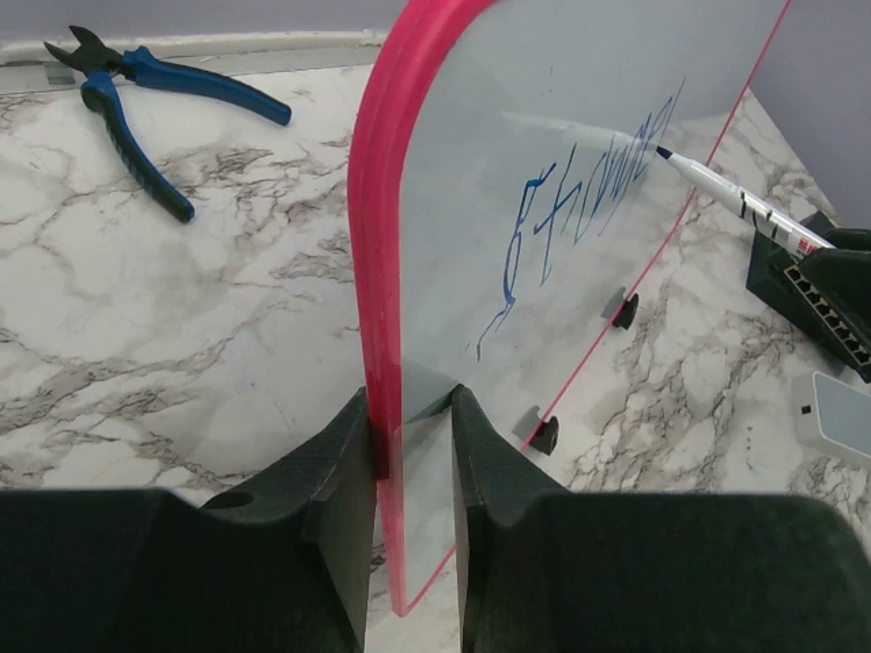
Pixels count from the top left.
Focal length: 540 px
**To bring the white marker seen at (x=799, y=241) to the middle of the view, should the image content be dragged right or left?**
Left

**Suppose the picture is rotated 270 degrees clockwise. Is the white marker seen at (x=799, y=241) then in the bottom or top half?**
Top

